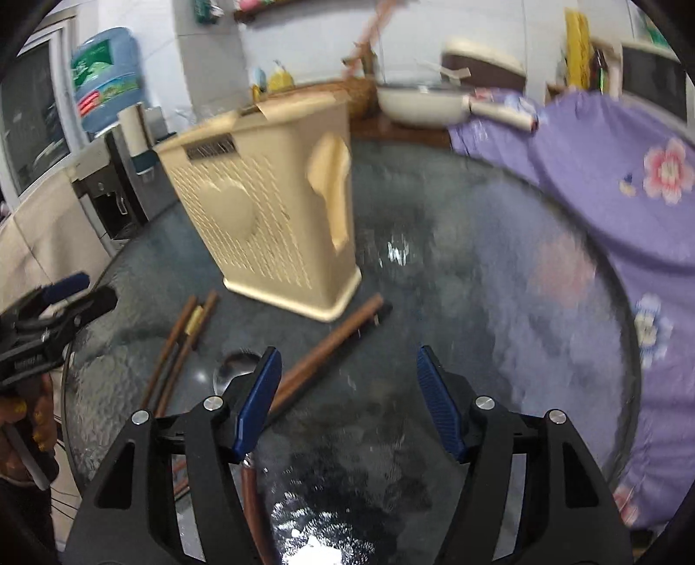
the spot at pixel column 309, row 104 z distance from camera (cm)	11.0
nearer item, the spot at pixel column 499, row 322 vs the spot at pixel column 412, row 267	spot at pixel column 499, row 322
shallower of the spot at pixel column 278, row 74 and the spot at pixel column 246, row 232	spot at pixel column 246, row 232
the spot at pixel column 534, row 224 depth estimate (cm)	27.6
